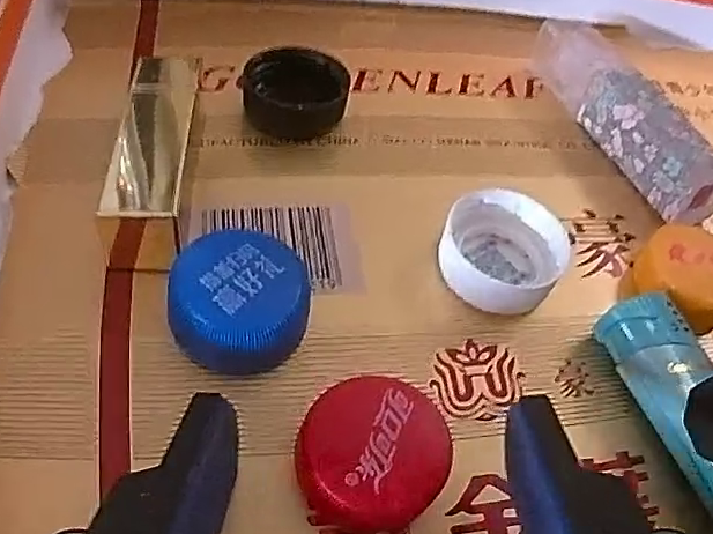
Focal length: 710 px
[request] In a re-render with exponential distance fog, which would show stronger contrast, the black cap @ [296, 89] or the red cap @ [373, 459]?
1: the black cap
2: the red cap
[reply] 2
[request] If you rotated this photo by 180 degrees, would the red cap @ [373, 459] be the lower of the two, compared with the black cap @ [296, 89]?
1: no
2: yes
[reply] 1
